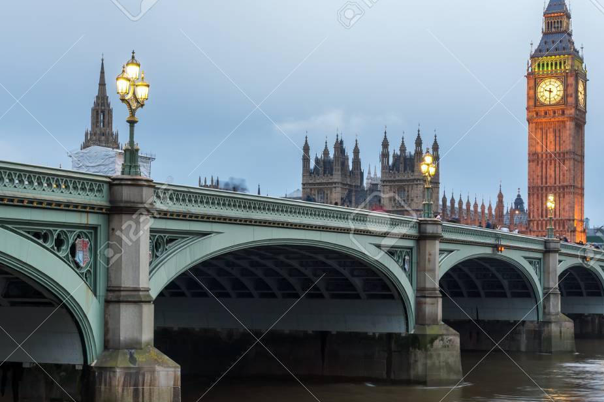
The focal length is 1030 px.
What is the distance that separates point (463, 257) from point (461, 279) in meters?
15.1

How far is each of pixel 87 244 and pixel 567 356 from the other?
4318 cm

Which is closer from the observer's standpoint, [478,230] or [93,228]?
[93,228]

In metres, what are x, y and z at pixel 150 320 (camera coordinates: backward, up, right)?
(-23.75, -2.76, -3.50)

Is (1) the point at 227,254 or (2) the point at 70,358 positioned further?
(1) the point at 227,254

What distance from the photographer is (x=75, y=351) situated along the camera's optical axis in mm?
23507

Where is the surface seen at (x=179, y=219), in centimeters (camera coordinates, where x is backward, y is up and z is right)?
(-2563, -46, -306)

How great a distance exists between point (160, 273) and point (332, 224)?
10.6m

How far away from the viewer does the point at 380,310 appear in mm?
41903

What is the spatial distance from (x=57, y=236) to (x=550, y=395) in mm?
25050

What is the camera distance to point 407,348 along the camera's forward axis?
135 feet

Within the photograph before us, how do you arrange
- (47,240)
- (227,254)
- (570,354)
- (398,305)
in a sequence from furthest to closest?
(570,354), (398,305), (227,254), (47,240)

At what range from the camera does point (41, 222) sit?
2147cm

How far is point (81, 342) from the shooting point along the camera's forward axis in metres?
23.1

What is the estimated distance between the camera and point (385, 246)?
3864cm

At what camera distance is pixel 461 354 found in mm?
61263

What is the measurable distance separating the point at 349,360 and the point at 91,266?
71.4 ft

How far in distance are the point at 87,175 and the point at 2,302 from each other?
415 cm

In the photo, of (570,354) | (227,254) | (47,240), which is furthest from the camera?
(570,354)

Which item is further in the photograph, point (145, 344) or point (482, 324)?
point (482, 324)

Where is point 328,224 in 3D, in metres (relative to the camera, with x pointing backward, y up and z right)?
(-34.17, -0.79, 0.88)

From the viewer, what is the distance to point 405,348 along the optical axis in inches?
1627

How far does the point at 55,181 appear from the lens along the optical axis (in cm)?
2201
